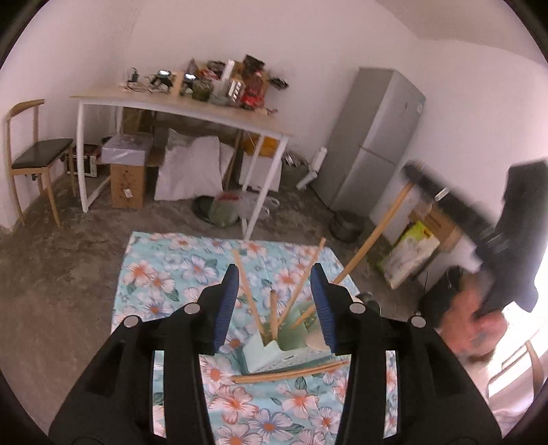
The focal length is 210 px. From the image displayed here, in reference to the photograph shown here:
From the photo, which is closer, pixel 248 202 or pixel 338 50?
pixel 248 202

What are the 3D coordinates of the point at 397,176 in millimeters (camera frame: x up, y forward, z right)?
(462, 2074, 1378)

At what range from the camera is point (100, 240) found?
0.855 meters

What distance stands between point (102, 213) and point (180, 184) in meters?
0.607

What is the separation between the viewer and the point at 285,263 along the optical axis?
0.517 m

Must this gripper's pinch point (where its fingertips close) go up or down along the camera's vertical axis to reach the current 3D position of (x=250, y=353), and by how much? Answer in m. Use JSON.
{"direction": "down", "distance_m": 0.166}

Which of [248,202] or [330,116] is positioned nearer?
[248,202]

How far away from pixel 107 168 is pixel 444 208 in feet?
6.631

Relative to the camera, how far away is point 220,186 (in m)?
1.588

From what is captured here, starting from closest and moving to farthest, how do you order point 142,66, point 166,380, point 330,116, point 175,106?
point 166,380, point 175,106, point 142,66, point 330,116

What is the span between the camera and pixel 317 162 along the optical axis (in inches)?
89.91

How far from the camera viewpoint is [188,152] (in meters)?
1.324

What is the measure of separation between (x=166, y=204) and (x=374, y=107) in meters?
1.983

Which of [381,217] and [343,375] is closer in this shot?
[343,375]

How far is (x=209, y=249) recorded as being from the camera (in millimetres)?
458

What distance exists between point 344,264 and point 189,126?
1757 millimetres

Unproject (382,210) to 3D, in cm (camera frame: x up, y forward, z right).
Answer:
(8.5, 224.9, 125.8)

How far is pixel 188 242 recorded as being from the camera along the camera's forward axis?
0.457 meters

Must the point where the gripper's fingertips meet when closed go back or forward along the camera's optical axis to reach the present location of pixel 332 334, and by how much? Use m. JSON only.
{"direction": "back", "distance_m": 0.061}

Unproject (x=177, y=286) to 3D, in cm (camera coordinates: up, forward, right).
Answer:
(-13.0, 35.3, -18.5)

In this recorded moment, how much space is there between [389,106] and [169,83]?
187.8 cm

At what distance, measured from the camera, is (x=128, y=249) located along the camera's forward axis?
39.6cm

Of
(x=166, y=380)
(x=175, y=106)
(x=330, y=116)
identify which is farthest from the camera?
(x=330, y=116)

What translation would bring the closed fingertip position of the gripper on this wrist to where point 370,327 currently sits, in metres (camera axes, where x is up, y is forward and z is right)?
(-0.005, -0.067, 0.035)

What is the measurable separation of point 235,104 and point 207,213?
74.2cm

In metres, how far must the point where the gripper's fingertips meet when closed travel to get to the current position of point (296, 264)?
0.410

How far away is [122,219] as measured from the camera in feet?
3.443
